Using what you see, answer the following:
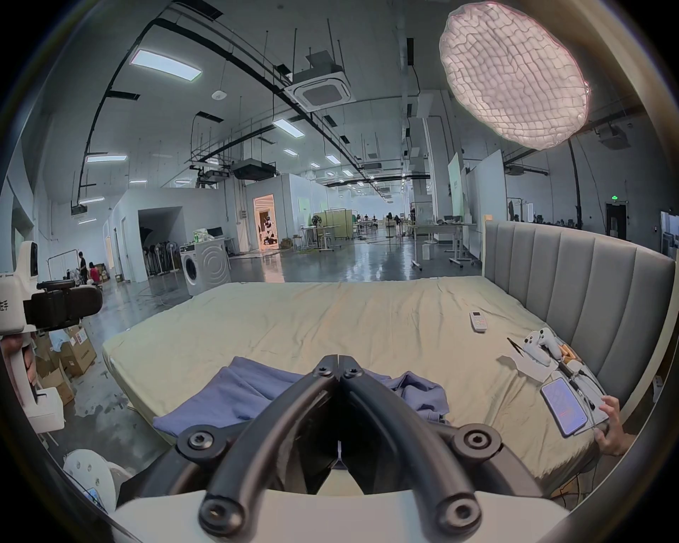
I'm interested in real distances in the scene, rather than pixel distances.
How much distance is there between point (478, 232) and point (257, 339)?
392.6 cm

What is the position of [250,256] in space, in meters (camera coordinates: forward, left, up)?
(6.736, 3.215, 0.545)

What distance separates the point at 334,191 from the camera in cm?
765.6

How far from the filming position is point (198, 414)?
0.31 metres

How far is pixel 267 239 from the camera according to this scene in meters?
7.84

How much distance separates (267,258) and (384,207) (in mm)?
4590

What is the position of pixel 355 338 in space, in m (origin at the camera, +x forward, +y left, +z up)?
(0.648, -0.053, -0.225)

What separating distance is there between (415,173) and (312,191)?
4.16 m

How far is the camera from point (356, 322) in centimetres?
75.8

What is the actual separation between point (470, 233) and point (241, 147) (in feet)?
28.52

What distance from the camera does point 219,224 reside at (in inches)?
284.19

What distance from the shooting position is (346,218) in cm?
724.1

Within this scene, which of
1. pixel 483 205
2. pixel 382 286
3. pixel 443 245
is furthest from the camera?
pixel 443 245

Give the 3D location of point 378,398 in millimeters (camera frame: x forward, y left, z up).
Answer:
(71, -16, -52)

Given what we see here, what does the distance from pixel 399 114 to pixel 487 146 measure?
349.9 cm

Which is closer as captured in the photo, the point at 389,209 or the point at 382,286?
the point at 382,286

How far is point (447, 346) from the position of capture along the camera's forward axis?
0.53 m

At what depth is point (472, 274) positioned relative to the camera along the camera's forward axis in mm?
2611

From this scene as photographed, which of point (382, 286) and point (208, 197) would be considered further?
point (208, 197)

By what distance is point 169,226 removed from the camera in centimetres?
577.3

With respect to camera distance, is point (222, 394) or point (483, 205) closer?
point (222, 394)

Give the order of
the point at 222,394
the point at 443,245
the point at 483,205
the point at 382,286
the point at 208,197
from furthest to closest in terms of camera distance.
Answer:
1. the point at 208,197
2. the point at 443,245
3. the point at 483,205
4. the point at 382,286
5. the point at 222,394

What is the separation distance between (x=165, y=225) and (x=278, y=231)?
184.77 inches
